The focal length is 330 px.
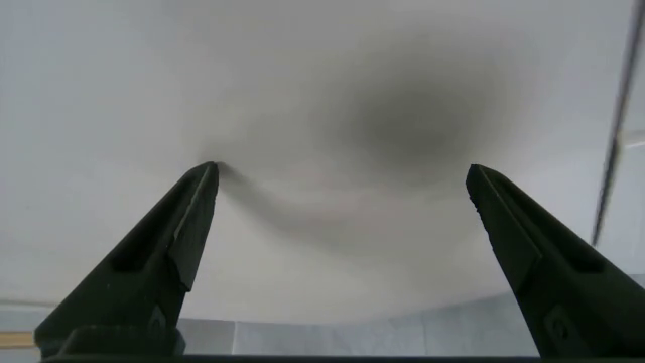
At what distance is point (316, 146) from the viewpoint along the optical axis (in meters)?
0.144

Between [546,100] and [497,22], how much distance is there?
4.7 cm

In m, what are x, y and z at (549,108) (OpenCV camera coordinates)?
(0.091, -0.029, 0.130)

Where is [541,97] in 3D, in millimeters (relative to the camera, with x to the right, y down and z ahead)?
(84, -32, 125)

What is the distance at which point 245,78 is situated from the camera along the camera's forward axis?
11.8cm

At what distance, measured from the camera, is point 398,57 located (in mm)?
111

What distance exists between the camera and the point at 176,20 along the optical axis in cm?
9.9

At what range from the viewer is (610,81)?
0.387 feet

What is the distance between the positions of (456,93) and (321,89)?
5.0 centimetres

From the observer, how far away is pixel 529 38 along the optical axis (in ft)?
0.338

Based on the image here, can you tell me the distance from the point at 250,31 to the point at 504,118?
104 millimetres

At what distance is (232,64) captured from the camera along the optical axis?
113mm

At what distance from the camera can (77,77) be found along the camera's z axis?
11.6 centimetres

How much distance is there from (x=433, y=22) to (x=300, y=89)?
5.0 cm

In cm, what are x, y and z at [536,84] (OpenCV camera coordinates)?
(7.9, -3.5, 12.0)

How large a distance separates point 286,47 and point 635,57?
0.381 feet

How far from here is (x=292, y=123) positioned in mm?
136
